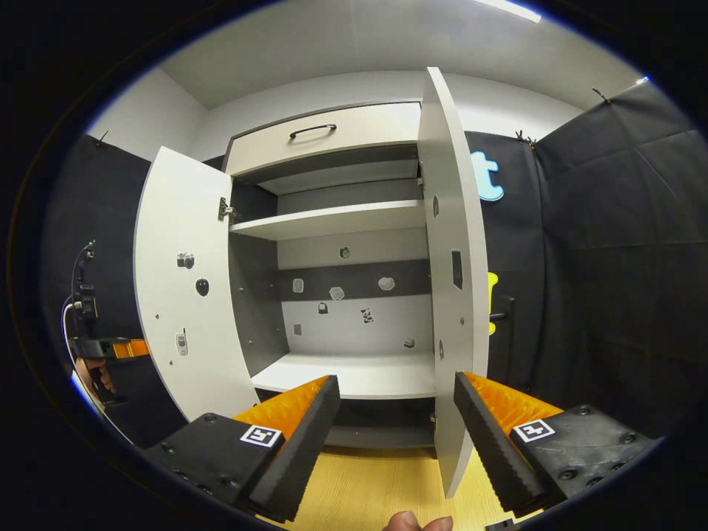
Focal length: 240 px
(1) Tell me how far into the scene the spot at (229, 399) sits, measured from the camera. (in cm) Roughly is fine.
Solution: 42cm
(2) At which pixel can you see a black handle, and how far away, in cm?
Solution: (313, 128), 44cm
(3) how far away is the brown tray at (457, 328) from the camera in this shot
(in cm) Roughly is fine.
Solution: I can't find the brown tray in this picture.
